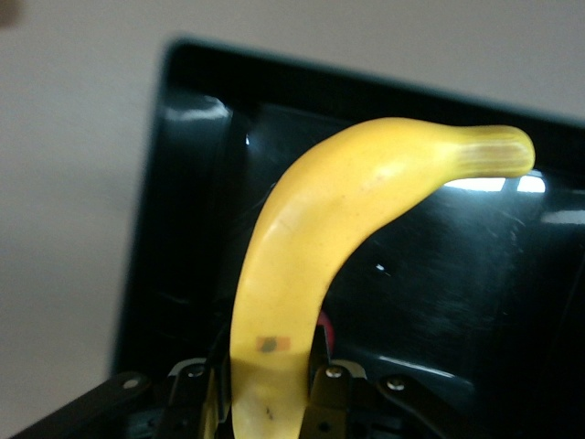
### What's the range from the camera to the spot at pixel (420,175)?
The spot at pixel (420,175) sits about 115 millimeters away.

### Depth estimate for the spot at pixel (211,136), please.
Estimated at 271 millimeters.

### What depth would a depth sensor at the camera report for the spot at pixel (357,413)?
Estimated at 106 millimeters.

### Compute the depth of the spot at pixel (74,165) in camera coordinates.
Maybe 315 millimeters.

### What depth does the camera see the spot at pixel (257,416) at?
It's roughly 129 millimeters from the lens.

### Need depth of the spot at pixel (482,374) from the camera.
I'd estimate 292 millimeters.

